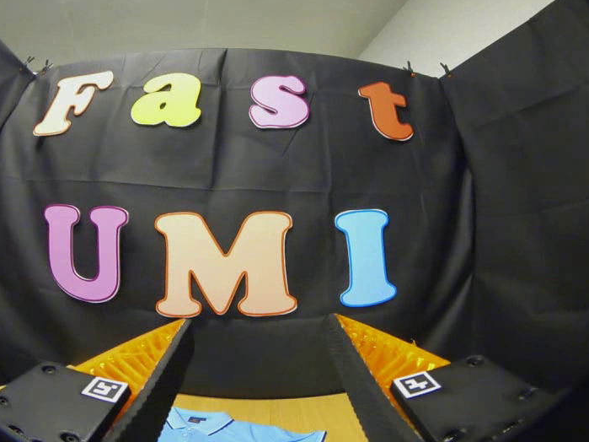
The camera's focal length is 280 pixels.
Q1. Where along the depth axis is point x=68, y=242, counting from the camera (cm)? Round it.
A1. about 53cm

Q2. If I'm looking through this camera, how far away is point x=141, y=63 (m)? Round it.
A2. about 0.74m

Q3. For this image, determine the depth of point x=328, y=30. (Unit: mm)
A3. about 1943mm

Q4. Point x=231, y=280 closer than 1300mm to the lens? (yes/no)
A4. yes

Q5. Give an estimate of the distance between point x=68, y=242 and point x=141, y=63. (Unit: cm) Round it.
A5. about 79cm

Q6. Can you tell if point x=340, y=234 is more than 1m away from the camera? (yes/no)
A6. no

